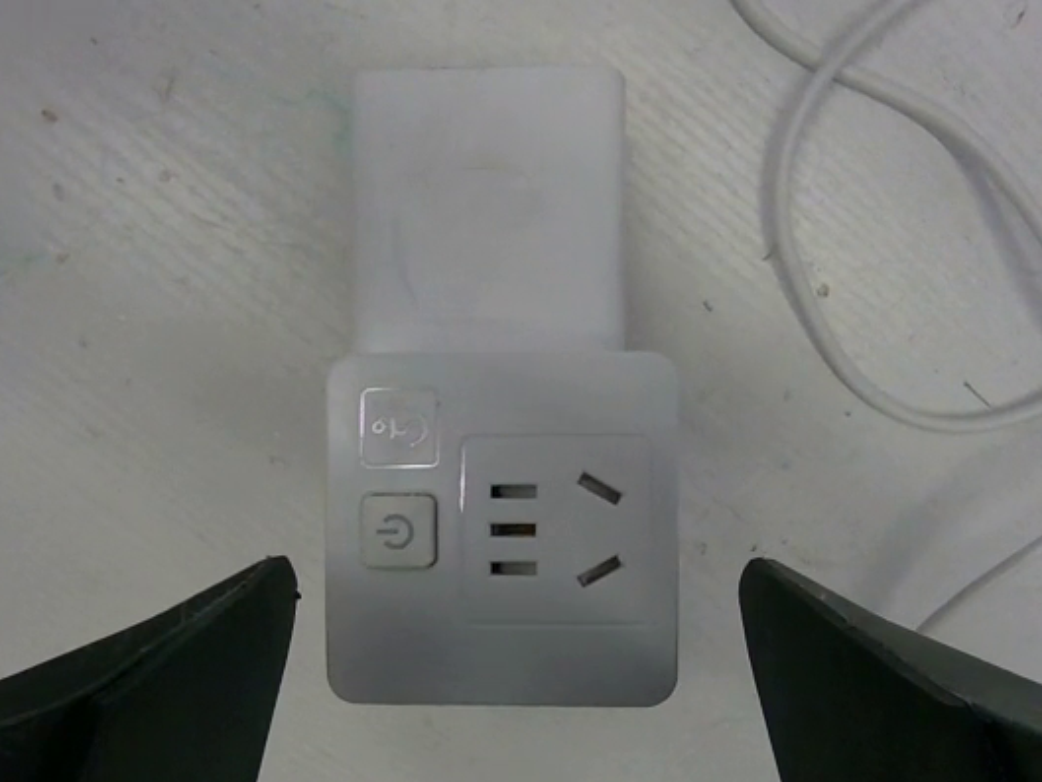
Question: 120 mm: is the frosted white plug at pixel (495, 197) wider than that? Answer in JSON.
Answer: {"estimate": false}

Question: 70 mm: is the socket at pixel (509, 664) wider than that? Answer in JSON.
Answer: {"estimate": false}

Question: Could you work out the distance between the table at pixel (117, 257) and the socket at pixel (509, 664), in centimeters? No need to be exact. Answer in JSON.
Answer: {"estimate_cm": 14}

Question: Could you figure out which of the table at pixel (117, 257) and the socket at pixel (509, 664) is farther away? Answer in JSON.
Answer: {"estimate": "table"}

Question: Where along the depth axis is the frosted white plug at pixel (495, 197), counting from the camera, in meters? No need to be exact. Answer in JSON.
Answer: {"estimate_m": 0.14}

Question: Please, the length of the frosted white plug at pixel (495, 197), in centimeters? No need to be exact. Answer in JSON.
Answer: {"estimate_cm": 11}

